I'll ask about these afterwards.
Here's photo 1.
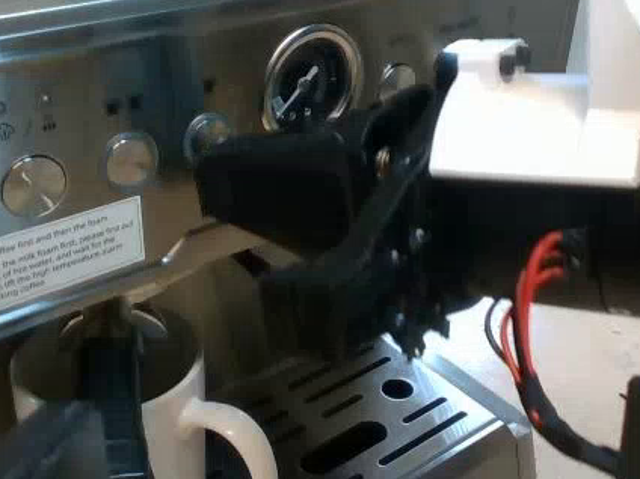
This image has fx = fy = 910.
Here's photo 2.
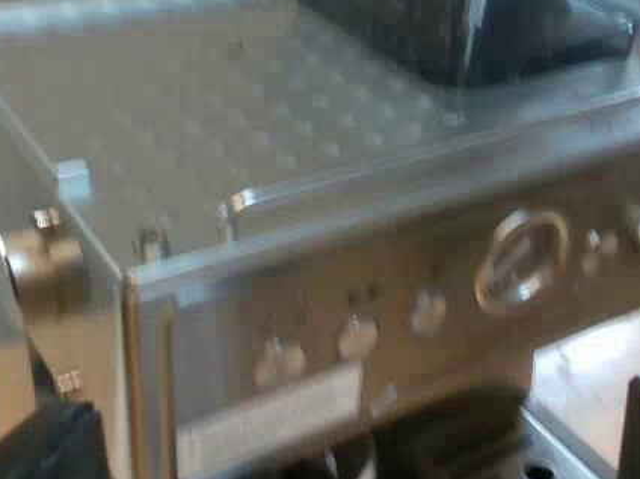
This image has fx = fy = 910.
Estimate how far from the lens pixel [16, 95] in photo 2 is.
Looking through the camera, pixel [16, 95] in photo 2 is about 13.1 inches away.
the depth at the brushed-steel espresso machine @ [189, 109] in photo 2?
The distance between the lens and the brushed-steel espresso machine @ [189, 109] in photo 2 is 13.2 inches.
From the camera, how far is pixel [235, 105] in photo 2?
Along the camera's viewing axis, pixel [235, 105] in photo 2 is 13.4 inches out.
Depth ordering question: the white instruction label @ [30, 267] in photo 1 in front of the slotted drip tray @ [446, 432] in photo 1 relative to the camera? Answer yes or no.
Yes.
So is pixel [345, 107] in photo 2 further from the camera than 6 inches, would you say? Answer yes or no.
Yes.
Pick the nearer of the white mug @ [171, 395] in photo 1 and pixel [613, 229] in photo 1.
Checking the white mug @ [171, 395] in photo 1 against pixel [613, 229] in photo 1, the one with less depth is pixel [613, 229] in photo 1.
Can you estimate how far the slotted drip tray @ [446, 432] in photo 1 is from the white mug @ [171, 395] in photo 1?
A string stretched from the white mug @ [171, 395] in photo 1 to the slotted drip tray @ [446, 432] in photo 1 would measure 7.2 inches.
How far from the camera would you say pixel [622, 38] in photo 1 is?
Along the camera's viewing axis, pixel [622, 38] in photo 1 is 8.0 inches out.
